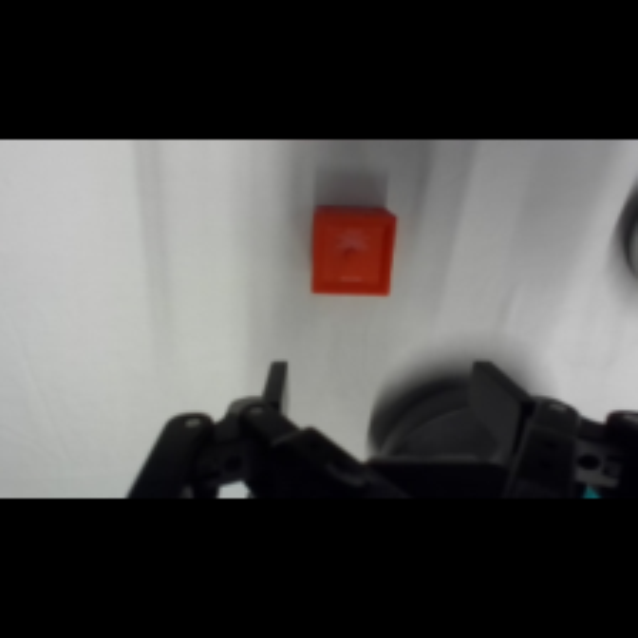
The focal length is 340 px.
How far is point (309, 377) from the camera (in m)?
0.330
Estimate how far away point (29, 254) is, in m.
0.295
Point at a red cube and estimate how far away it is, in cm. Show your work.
Location: (351, 252)
Opposite edges: (316, 249), (392, 252)
Span in pixels = √((392 - 316)² + (252 - 249)²) = 76 px
True span ≈ 5.2 cm
Depth = focal length · true span / span in pixels = 340 · 5.2 / 76 = 23.3 cm
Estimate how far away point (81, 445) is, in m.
0.374
